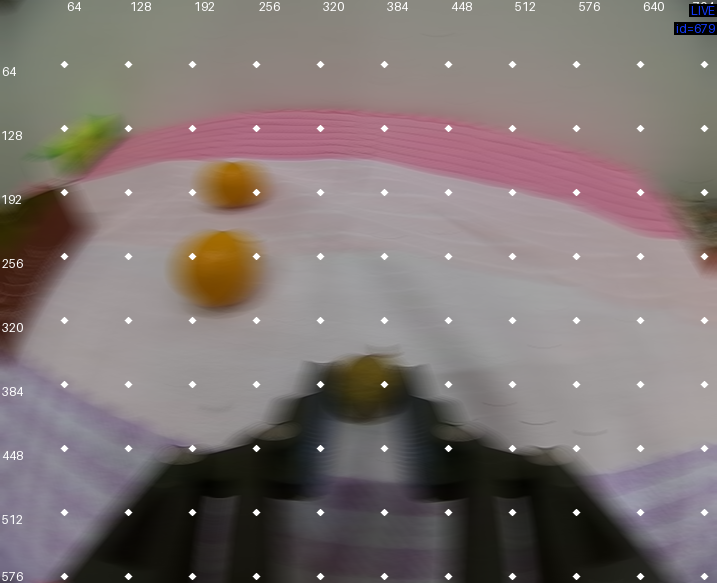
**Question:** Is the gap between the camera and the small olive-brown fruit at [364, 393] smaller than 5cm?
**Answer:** no

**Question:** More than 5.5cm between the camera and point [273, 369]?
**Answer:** yes

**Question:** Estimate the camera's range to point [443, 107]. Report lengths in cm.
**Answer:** 33.3cm

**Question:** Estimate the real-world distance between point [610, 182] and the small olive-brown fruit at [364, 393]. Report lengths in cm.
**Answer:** 41.7cm

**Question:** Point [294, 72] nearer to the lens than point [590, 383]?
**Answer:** no

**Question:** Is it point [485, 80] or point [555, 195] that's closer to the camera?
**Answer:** point [555, 195]

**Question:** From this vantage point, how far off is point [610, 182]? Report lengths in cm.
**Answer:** 28.5cm

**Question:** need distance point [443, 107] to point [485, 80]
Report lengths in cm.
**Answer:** 6.9cm

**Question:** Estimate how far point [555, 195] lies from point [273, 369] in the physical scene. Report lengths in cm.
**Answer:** 29.3cm

